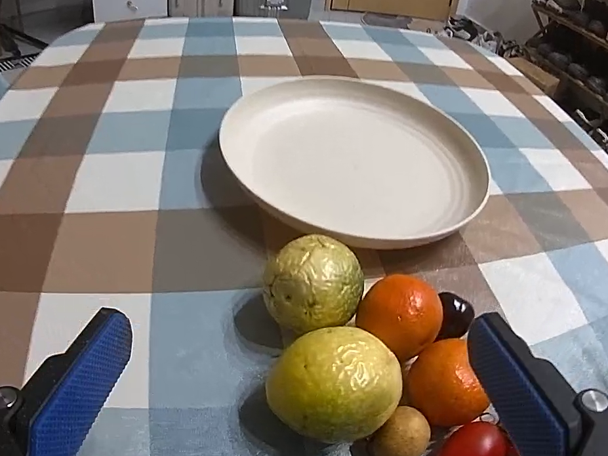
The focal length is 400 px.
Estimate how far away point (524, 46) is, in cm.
186.4
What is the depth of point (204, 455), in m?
0.165
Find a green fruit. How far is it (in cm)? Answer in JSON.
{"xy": [332, 386], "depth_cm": 15.5}
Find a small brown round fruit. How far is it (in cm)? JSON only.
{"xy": [401, 439], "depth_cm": 15.8}
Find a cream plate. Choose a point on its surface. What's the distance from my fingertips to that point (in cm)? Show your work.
Where the fingertips would meet: pixel (297, 300), depth: about 13.1 cm
Cream plate: pixel (358, 161), depth: about 34.1 cm
Ahead = object depth - fingertip depth = 34.1 - 13.1 = 21.0 cm
Right of the fingertips: about 5.1 cm
Down from the fingertips: about -6.3 cm
Total distance = sqrt(ahead^2 + right^2 + down^2) = sqrt(21.0^2 + 5.1^2 + (-6.3)^2) = 22.5 cm
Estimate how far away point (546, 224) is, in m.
0.327
